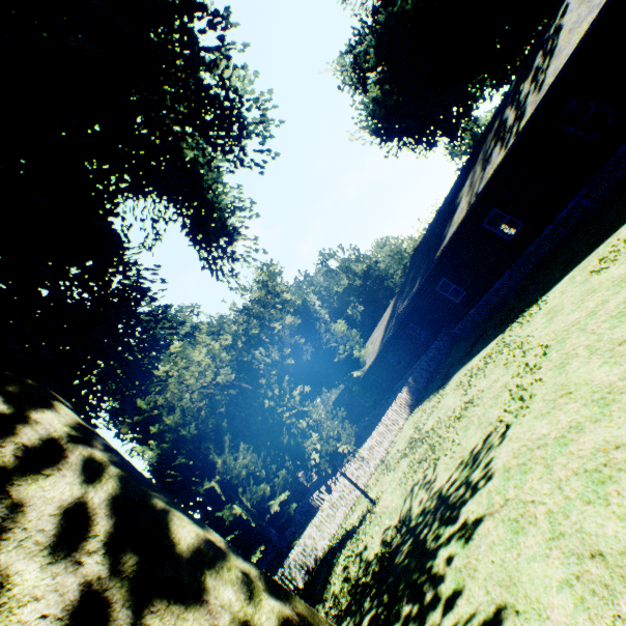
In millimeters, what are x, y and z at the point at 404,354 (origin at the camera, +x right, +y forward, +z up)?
(8858, 31992, -4078)

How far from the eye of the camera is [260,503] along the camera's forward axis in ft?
93.2

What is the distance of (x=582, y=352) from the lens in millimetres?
6992

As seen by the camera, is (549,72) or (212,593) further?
(549,72)

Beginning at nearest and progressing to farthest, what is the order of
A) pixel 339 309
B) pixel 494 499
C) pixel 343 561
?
pixel 494 499, pixel 343 561, pixel 339 309

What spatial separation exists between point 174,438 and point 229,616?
100ft

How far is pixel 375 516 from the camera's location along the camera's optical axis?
40.3 ft

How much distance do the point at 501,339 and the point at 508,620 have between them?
1163 cm

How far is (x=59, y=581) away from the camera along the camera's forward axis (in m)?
2.25

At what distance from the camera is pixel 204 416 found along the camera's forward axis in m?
31.1

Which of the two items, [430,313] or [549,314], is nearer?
[549,314]

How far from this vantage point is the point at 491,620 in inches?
169

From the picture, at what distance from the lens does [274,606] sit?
2621 millimetres

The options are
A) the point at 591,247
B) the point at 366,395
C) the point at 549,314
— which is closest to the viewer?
the point at 549,314

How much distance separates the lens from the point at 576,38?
37.1 ft

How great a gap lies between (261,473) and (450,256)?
23.6 metres

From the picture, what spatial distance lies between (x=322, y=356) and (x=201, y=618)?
35.2m

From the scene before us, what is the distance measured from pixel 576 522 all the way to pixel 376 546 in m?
8.68

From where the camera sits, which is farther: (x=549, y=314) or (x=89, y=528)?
(x=549, y=314)

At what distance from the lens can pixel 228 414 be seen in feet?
126

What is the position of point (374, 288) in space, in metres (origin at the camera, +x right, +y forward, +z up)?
(8.98, 48.32, 3.51)

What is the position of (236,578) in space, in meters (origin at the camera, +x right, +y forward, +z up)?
(-0.62, 2.70, -2.18)

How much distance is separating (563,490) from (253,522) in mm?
26450
